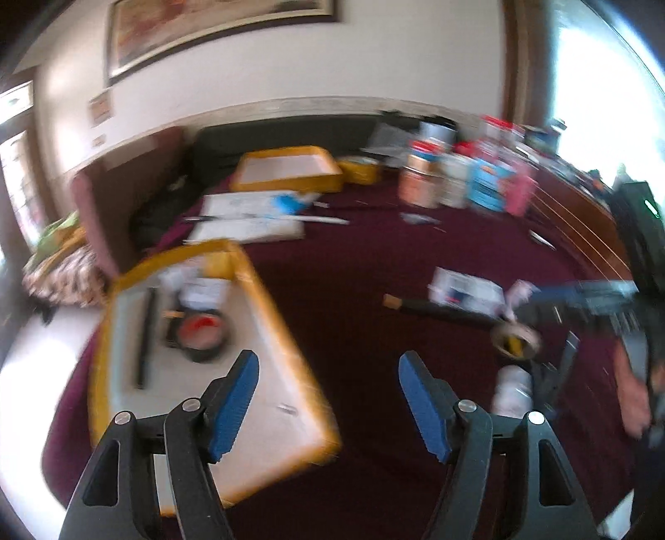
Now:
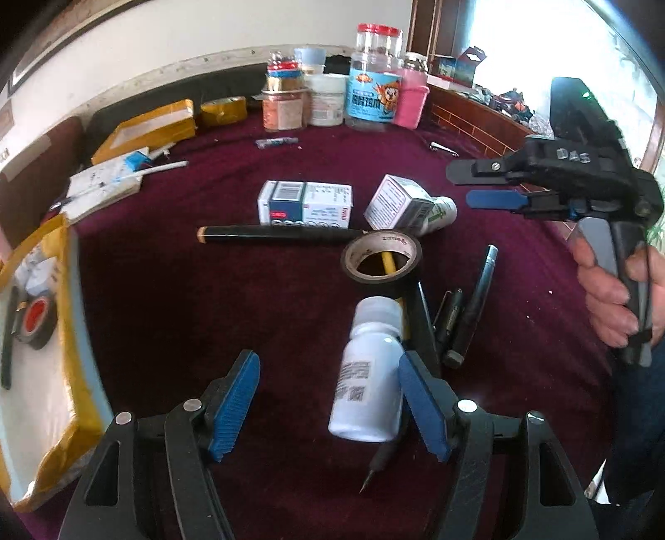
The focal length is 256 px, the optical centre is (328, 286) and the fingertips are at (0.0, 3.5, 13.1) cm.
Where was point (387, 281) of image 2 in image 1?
[521, 359]
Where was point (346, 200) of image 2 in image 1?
[497, 297]
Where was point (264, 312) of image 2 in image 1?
[438, 367]
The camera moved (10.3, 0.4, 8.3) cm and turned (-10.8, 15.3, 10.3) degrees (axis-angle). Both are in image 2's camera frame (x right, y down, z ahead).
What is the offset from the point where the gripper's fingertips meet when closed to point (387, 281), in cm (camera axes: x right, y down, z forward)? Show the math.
Match in image 1: (521, 359)
Lens distortion: too large to triangulate
Estimated depth ≈ 15.8 cm
Right of the camera = (x - centre x) · depth / focal length = (387 - 328) · 15.8 / 256 = 3.6 cm
Down from the camera = (y - centre y) · depth / focal length = (281 - 286) · 15.8 / 256 = -0.3 cm
Offset = (right, down, depth) - fingertips = (3.6, -0.3, 15.8) - (0.0, 3.5, 13.1) = (3.6, -3.8, 2.7) cm
Between the fingers? no
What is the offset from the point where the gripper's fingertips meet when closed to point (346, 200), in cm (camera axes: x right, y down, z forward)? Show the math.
Match in image 1: (497, 297)
Lens distortion: too large to triangulate
Estimated depth ≈ 20.0 cm
Right of the camera ≈ 1.5 cm
Down from the camera ≈ -7.1 cm
Offset = (right, down, depth) - fingertips = (1.5, -7.1, 20.0) - (0.0, 3.5, 13.1) = (1.5, -10.6, 6.9) cm
Between the fingers? no
